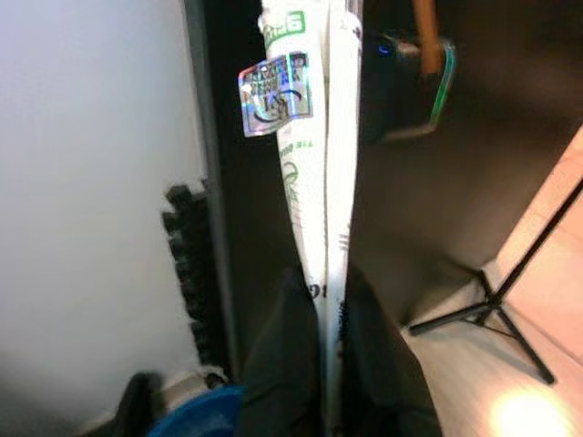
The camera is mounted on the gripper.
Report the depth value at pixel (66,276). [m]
0.514 meters
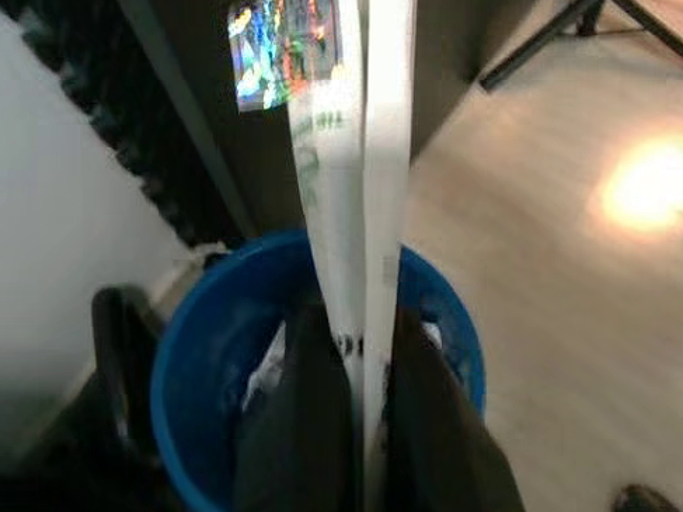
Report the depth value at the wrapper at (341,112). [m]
0.074 meters
